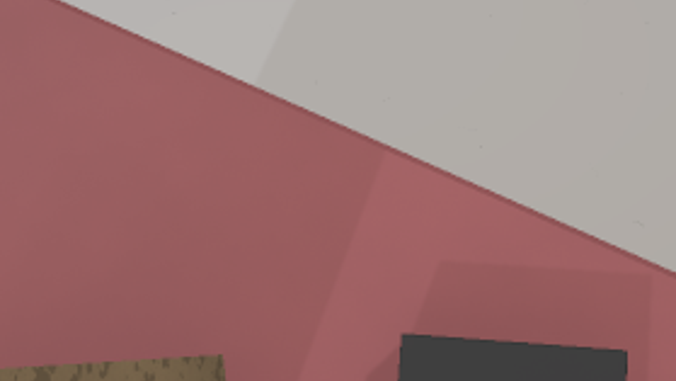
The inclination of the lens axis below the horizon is 76 degrees.
